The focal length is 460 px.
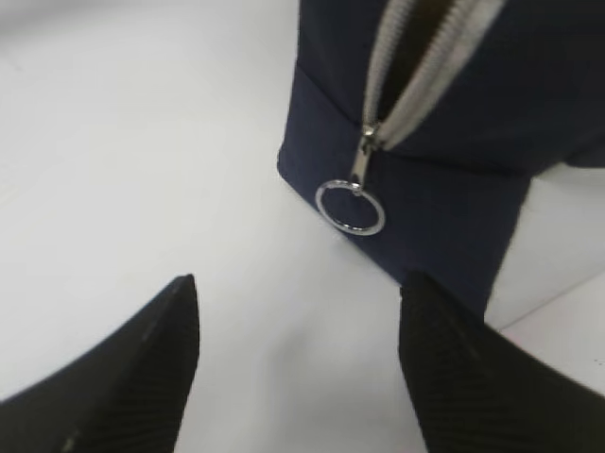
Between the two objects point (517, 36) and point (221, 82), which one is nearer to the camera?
point (517, 36)

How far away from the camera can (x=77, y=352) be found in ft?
0.705

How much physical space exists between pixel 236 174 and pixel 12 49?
227mm

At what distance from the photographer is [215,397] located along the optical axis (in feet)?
0.656

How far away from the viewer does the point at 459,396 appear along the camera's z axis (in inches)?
3.28

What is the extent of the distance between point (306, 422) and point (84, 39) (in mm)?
331

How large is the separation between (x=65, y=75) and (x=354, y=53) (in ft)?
0.921

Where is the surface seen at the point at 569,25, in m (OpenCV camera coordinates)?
(0.058, -0.040, 0.102)

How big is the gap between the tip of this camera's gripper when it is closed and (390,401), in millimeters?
101

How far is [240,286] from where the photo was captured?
232 mm

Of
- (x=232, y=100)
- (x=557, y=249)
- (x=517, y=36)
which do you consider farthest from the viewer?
(x=232, y=100)

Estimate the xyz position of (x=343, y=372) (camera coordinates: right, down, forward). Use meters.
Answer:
(0.017, 0.072, 0.205)

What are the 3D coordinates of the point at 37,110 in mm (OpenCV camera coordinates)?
(-181, -67, 317)

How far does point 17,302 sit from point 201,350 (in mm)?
99

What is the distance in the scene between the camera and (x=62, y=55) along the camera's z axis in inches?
13.97

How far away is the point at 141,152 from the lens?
29.1cm

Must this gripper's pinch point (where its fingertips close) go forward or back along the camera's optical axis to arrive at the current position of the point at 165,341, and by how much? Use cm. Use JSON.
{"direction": "back", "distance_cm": 3.0}

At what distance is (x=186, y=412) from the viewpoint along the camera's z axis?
0.197m

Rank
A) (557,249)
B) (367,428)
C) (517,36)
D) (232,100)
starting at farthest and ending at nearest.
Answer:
(232,100) > (557,249) > (367,428) > (517,36)

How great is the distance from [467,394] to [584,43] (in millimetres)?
82

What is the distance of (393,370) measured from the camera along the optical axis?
204 mm

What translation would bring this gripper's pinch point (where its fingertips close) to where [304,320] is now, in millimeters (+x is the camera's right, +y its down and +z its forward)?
(1, 27, 99)

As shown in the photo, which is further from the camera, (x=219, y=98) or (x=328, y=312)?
(x=219, y=98)

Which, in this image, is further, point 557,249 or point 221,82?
point 221,82

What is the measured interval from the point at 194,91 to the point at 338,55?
0.205 metres

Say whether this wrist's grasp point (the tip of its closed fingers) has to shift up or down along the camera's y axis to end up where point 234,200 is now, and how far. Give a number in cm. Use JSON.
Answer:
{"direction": "up", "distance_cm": 3.0}

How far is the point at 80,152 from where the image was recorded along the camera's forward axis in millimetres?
292
